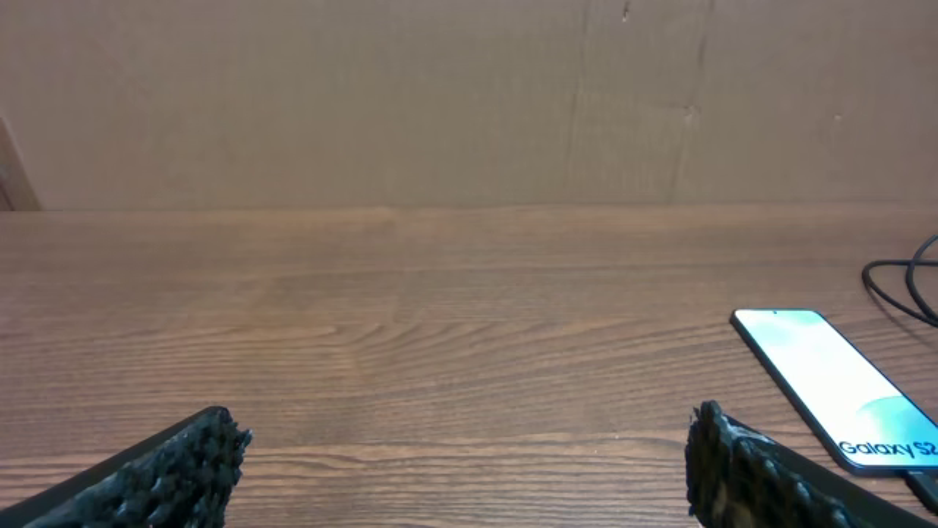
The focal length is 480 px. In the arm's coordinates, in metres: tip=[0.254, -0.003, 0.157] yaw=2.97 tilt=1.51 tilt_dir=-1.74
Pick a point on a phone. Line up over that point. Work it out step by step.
Phone: pixel (874, 430)
Going straight down, the gripper lands: below the picture
Gap right in the picture ≈ 0.261 m
Gap up in the picture ≈ 0.143 m
Picture right, in the arm's axes = (cos(yaw), sin(yaw)) = (cos(2.97), sin(2.97)) = (-0.985, 0.171)
Picture up, in the arm's axes = (-sin(yaw), cos(yaw)) = (-0.171, -0.985)
Move = gap right × picture right + gap up × picture up = 0.261 × (-0.985, 0.171) + 0.143 × (-0.171, -0.985) = (-0.282, -0.096) m
New position = tip + move = (0.254, -0.003) + (-0.282, -0.096) = (-0.028, -0.099) m
Length of the move = √((-0.282)² + (-0.096)²) = 0.298 m
Already lined up (within 0.02 m)? 0.298 ≥ 0.02, so no
